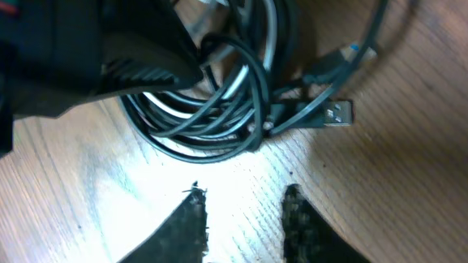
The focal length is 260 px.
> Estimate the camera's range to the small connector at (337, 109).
The depth is 13.5 centimeters.
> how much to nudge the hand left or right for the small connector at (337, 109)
5.1 centimeters to the right, more or less.
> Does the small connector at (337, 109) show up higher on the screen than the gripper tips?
Yes.
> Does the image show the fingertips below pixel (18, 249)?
No.
